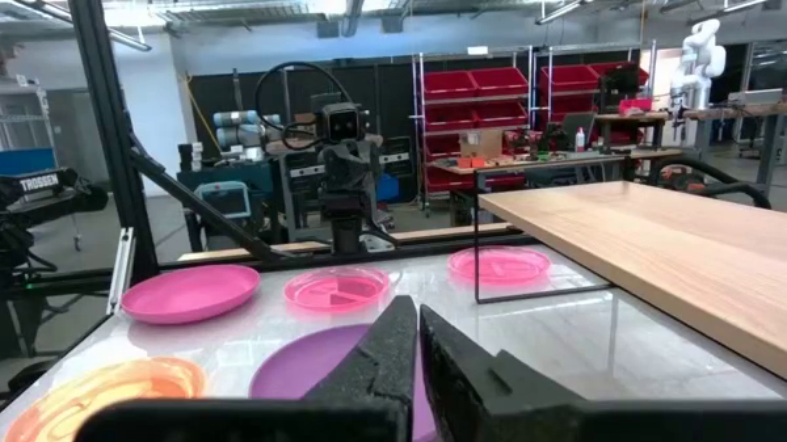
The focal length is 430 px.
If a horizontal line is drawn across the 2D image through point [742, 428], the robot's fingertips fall above it.
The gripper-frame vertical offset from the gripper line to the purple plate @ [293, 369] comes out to 21.6 centimetres down.
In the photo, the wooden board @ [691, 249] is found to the right of the gripper.
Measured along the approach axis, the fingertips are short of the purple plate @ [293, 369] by 25.5 centimetres.
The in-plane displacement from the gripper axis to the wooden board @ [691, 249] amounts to 21.4 centimetres right and 5.4 centimetres down.
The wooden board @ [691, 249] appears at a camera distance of 29.2 centimetres.
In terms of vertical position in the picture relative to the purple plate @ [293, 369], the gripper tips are further up.
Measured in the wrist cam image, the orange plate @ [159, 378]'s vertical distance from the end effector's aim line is 22.9 centimetres down.
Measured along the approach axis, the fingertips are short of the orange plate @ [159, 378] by 25.7 centimetres.
